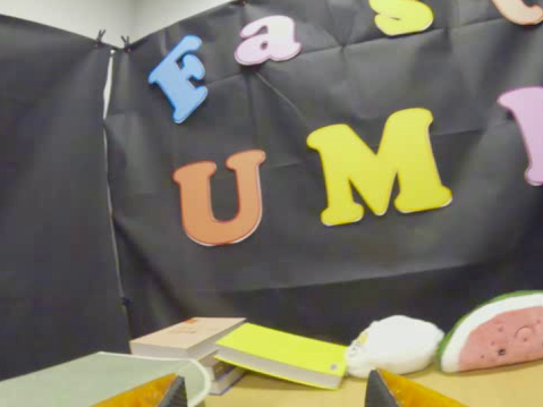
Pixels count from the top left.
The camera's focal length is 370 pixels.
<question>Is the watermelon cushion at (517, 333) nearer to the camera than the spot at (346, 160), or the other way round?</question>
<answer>the watermelon cushion at (517, 333)</answer>
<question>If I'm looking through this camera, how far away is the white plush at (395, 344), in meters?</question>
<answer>0.602 m</answer>
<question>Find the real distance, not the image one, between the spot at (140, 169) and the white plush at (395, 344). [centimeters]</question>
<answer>108.1 cm</answer>
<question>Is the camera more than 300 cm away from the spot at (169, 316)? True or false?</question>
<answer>false</answer>
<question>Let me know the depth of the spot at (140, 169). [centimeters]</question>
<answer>128.3 cm</answer>
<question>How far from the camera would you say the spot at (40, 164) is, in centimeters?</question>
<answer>108.4 cm</answer>
